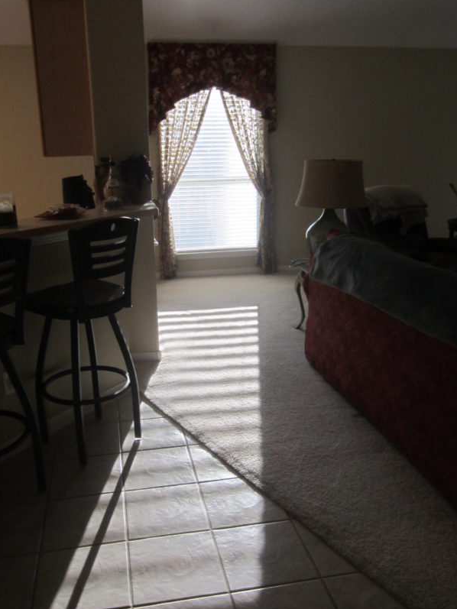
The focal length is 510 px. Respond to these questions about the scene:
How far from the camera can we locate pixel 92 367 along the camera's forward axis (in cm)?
257

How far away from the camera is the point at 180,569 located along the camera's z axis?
69.2 inches

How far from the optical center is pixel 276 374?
3.27m

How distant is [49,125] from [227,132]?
9.50 ft

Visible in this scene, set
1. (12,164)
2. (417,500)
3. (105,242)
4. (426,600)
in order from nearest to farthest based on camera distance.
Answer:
1. (426,600)
2. (417,500)
3. (105,242)
4. (12,164)

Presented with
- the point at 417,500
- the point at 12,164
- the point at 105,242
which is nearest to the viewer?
the point at 417,500

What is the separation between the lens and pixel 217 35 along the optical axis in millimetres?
5146

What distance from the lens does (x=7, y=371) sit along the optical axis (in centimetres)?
197

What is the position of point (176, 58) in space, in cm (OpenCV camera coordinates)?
(-53, -249, 512)

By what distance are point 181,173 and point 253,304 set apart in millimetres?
1717

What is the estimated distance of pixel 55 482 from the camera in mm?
2189

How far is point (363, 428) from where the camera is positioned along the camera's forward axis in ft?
8.56

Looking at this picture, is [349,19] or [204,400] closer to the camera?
[204,400]

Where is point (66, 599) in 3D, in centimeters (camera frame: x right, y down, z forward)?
(-52, 95, 163)

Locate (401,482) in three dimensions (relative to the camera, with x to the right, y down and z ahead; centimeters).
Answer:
(73, 75, 219)

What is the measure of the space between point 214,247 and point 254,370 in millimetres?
2785

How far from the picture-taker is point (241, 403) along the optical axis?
2901 millimetres

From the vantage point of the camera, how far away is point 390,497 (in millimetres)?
2103

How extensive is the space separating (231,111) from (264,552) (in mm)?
4616

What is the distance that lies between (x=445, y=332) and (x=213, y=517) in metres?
1.13

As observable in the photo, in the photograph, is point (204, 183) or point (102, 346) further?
point (204, 183)

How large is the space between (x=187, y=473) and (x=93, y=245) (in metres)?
1.11

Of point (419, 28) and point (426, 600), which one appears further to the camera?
point (419, 28)
